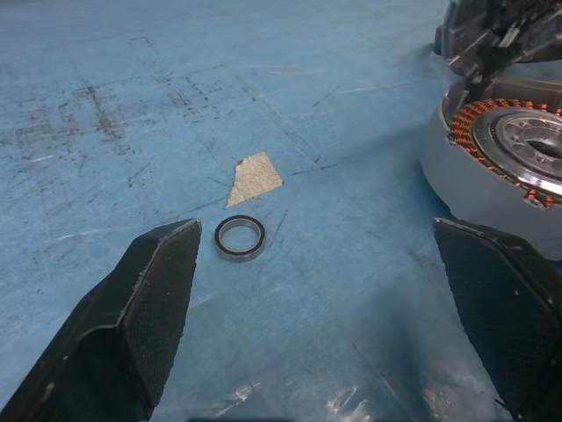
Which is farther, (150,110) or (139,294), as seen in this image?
(150,110)

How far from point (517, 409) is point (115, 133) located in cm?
19.0

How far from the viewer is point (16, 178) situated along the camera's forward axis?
0.154m

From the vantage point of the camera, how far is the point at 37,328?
0.363ft

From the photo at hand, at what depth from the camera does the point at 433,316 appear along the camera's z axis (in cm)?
11.9

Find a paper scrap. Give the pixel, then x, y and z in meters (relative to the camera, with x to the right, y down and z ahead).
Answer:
(255, 177), at (-0.012, -0.017, 0.161)

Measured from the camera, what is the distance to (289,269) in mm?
129

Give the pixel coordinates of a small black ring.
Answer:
[240, 236]

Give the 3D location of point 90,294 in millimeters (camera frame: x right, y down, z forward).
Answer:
(-36, 15, 65)

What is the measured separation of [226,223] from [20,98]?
6.15 inches

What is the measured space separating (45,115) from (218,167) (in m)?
0.105

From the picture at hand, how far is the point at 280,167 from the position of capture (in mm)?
166

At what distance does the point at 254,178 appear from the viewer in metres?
0.161

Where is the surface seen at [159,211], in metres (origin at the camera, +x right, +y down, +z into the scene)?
(-0.051, -0.001, 0.145)

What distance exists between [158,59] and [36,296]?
0.569 feet

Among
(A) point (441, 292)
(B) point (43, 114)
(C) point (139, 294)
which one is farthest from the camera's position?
(B) point (43, 114)

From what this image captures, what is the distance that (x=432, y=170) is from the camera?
145mm

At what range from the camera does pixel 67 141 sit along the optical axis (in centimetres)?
17.2

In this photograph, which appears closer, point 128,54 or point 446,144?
point 446,144
